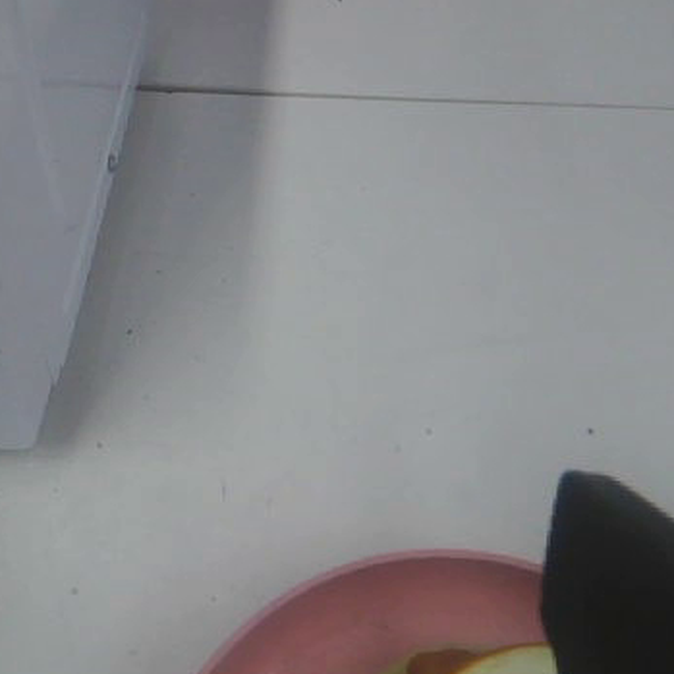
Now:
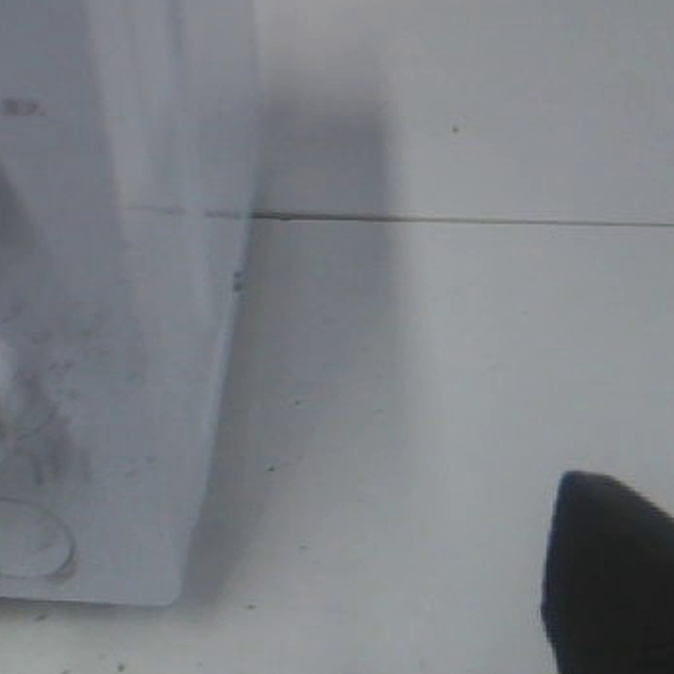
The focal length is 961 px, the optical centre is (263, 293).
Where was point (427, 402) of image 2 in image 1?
[266, 275]
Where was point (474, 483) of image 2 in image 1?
[291, 347]
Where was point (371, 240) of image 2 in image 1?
[243, 116]
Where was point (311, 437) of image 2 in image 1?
[165, 305]
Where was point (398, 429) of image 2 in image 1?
[238, 299]
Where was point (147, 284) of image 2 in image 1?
out of view
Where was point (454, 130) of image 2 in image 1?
out of view
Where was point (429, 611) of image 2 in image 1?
[238, 450]
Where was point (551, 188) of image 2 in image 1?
[412, 66]
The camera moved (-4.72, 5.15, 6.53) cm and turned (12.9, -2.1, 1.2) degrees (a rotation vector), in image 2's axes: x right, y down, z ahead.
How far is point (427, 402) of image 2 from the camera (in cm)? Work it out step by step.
Match in image 1: (266, 275)
Lens distortion: small
Without the rotation = (266, 275) rotated by (-12.9, 2.1, -1.2) degrees = (304, 494)
Shift in x = 304 - 427 = -123 px
Pixels from centre = 304 - 263 = 41 px
Depth = (focal length * move right - pixels from centre * move ahead) / shift = (961 * (-4.72) - 41 * 6.53) / (-123) = (-4535.92 - 267.73) / (-123) = -4803.65 / (-123) = 39.1 cm
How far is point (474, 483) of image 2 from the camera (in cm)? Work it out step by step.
Match in image 1: (291, 347)
Lens distortion: small
Without the rotation = (291, 347) rotated by (-12.9, 2.1, -1.2) degrees = (332, 570)
Shift in x = 332 - 474 = -142 px
Pixels from centre = 332 - 263 = 69 px
Depth = (focal length * move right - pixels from centre * move ahead) / shift = (961 * (-4.72) - 69 * 6.53) / (-142) = (-4535.92 - 450.57) / (-142) = -4986.49 / (-142) = 35.1 cm
